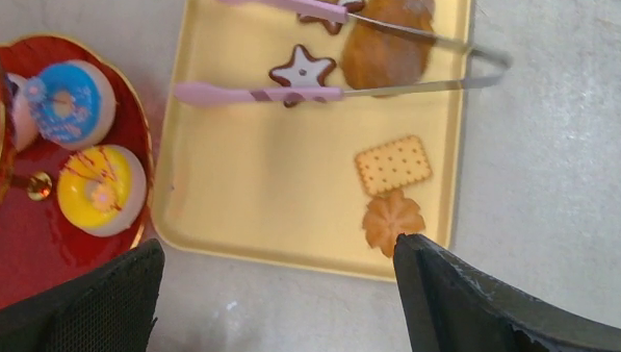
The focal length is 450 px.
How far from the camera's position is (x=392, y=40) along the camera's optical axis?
315mm

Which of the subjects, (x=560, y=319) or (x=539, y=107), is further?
(x=539, y=107)

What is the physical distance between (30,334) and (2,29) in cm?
43.4

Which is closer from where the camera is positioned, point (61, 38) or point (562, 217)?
point (562, 217)

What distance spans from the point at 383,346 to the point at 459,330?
235 mm

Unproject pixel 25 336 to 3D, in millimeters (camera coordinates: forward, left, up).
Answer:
(75, 48, -27)

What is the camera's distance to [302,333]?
32.1 centimetres

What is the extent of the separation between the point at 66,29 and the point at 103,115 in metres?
0.113

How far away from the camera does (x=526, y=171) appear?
31.0 cm

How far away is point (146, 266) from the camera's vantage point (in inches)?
5.17

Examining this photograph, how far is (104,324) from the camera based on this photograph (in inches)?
4.08

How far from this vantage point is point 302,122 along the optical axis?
33.9 cm

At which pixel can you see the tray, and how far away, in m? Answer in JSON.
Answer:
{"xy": [277, 199], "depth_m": 0.335}

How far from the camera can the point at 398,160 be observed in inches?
12.42

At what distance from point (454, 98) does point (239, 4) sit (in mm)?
186

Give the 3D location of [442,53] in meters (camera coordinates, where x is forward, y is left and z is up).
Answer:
(0.328, -0.097, 0.090)

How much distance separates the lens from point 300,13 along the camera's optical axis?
349mm

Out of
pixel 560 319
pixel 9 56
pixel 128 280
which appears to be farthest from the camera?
pixel 9 56
